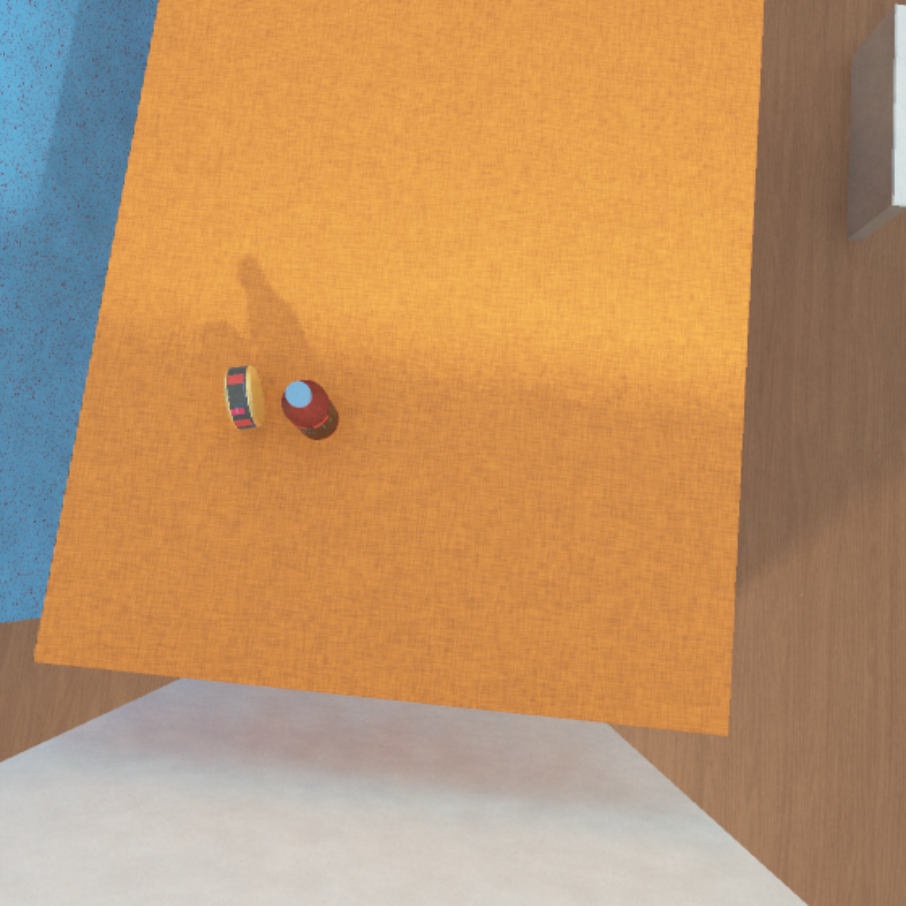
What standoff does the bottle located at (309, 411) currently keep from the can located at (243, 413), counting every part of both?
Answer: 1.7 inches
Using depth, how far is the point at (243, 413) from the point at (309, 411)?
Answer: 4.5 inches
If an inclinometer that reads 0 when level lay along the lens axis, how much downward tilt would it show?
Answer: 81 degrees
